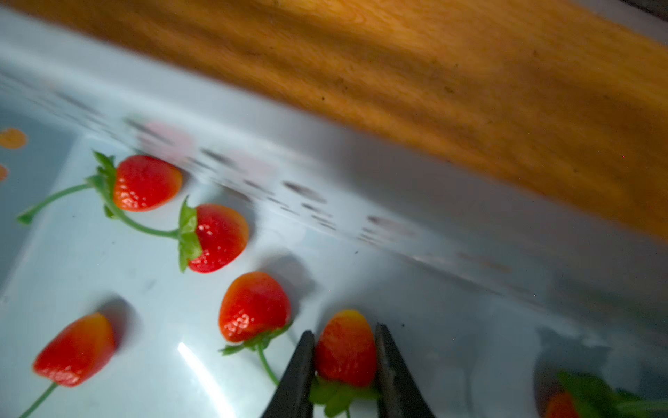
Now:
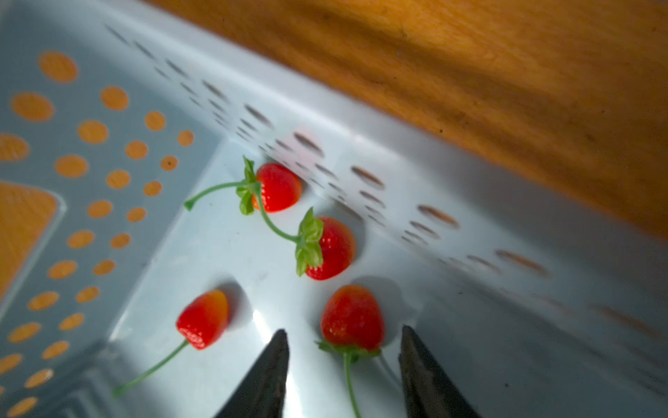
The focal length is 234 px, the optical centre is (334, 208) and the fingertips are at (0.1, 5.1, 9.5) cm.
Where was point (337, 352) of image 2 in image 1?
[247, 347]
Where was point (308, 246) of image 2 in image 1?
[185, 239]
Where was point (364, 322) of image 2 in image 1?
[270, 306]
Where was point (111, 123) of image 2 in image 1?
out of view
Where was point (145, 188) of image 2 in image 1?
out of view
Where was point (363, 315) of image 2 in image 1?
[267, 299]
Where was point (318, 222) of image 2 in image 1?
[192, 212]
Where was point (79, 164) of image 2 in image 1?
out of view
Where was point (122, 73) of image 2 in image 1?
out of view
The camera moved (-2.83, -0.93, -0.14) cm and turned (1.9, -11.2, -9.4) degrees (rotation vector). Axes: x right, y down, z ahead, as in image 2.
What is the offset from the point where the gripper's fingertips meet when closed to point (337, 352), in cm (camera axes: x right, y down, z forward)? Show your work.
Match in image 1: (247, 347)
Lens distortion: small
With the camera's turn undone = (247, 347) rotated by (-1.9, 11.2, 9.4) degrees = (274, 337)
Disparity in x = 274 − 337 = -63 px
Pixels from centre = 274 − 334 = -60 px
Depth = (focal length × move right − pixels from centre × move ahead) ÷ disparity = (234 × (-2.83) − (-60) × (-0.14)) ÷ (-63) = (-662.22 − 8.4) ÷ (-63) = -670.62 ÷ (-63) = 10.6 cm
Right of the camera ≈ 0.1 cm
Down from the camera ≈ 6.1 cm
From the fingertips = (right, down, depth) − fingertips = (0.1, 6.1, 10.6) − (0.1, 5.1, 9.5) = (0.0, 1.0, 1.1) cm
Is that point where the fingertips would close? maybe
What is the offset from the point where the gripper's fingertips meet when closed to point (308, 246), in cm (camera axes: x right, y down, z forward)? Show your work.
Match in image 1: (185, 239)
Lens distortion: small
With the camera's turn undone = (185, 239) rotated by (-1.9, 11.2, 9.4) degrees = (239, 225)
Disparity in x = 239 − 308 = -69 px
Pixels from centre = 239 − 334 = -95 px
Depth = (focal length × move right − pixels from centre × move ahead) ÷ disparity = (234 × (-2.83) − (-95) × (-0.14)) ÷ (-69) = (-662.22 − 13.3) ÷ (-69) = -675.52 ÷ (-69) = 9.8 cm
Right of the camera = (x − centre x) × depth ÷ focal length = (308 − 334) × 9.8 ÷ 234 = -1.1 cm
Down from the camera = (y − centre y) × depth ÷ focal length = (246 − 208) × 9.8 ÷ 234 = 1.6 cm
From the fingertips = (right, down, depth) − fingertips = (-1.1, 1.6, 9.8) − (0.1, 5.1, 9.5) = (-1.2, -3.5, 0.3) cm
Is that point where the fingertips would close? no
